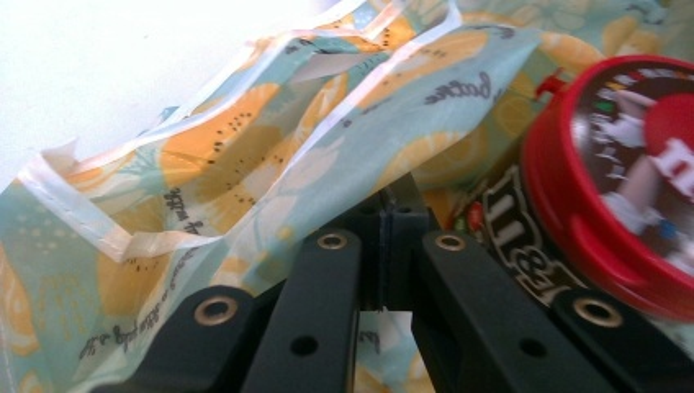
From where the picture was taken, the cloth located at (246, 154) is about 12 centimeters away.
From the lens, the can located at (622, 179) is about 7 centimeters away.
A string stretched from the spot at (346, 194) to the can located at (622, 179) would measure 6 centimeters.
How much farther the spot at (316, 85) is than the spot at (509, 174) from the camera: 3 centimeters.
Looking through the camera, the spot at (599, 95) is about 8 centimeters away.
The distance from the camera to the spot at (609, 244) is 7 centimeters.
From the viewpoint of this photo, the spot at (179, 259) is 9 centimeters away.
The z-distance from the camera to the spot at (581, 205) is 7 centimeters.
